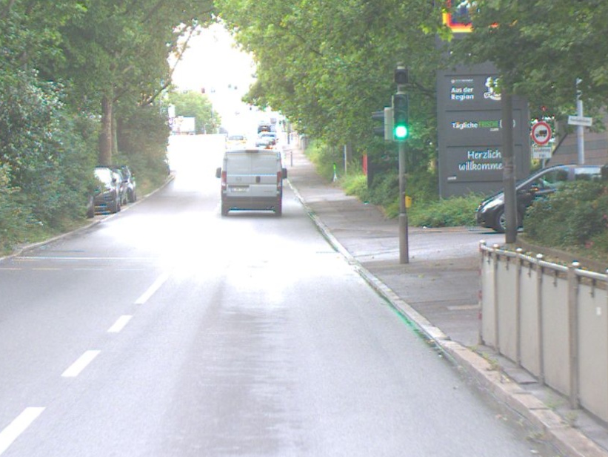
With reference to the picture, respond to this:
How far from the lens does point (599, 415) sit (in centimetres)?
1586

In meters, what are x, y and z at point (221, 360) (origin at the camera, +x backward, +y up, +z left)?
(-21.83, -1.13, 0.71)

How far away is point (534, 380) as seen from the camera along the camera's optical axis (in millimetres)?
18514

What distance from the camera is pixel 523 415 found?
59.9 feet

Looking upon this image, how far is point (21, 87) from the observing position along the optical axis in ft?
195

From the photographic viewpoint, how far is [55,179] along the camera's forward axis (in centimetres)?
6008

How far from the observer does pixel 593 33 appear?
4279 cm

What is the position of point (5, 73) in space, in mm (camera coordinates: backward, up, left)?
(-57598, 3481, 6779)

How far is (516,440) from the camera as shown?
1499 cm

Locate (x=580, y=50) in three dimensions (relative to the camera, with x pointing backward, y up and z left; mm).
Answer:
(-42723, 2980, -4648)

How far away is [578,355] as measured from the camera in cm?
1729

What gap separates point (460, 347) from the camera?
2385 cm
